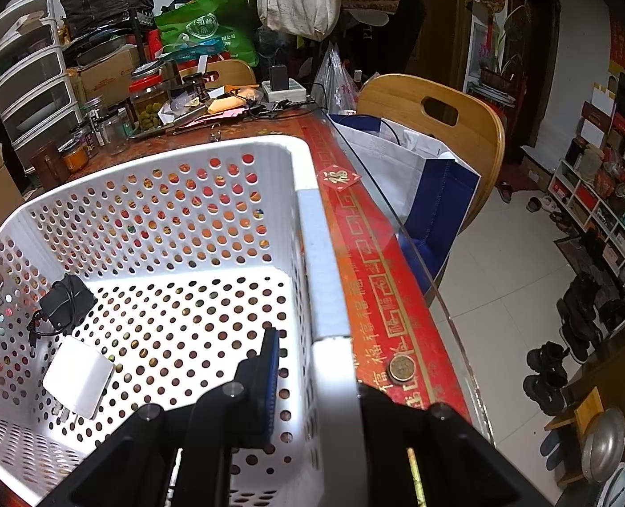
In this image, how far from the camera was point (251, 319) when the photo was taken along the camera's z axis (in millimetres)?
208

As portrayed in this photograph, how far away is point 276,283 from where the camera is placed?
0.228m

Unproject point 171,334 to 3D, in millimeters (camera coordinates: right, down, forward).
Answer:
(-114, 66, 194)

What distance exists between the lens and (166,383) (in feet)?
0.543

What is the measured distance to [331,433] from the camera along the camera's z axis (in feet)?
0.209

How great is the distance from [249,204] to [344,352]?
0.145m

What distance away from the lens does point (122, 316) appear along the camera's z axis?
0.201 metres

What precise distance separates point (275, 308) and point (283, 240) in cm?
5.5

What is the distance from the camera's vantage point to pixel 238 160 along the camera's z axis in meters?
0.176

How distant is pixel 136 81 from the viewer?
475 millimetres

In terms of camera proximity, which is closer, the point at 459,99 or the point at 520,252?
the point at 459,99

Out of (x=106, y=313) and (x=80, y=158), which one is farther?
(x=80, y=158)

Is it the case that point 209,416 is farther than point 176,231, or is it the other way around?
point 176,231

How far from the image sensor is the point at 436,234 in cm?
53.8

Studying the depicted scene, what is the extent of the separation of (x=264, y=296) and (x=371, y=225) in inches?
5.90

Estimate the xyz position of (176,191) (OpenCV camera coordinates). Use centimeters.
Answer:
(-10.1, -4.7, 18.3)

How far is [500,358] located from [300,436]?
3.917 feet

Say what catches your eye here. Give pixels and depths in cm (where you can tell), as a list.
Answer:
- white charger [78, 376]: 13.3 cm
- coin [401, 369]: 18.6 cm
- red-orange patterned cloth [367, 245]: 28.2 cm
- black adapter [67, 302]
- wooden chair [434, 125]: 51.6 cm
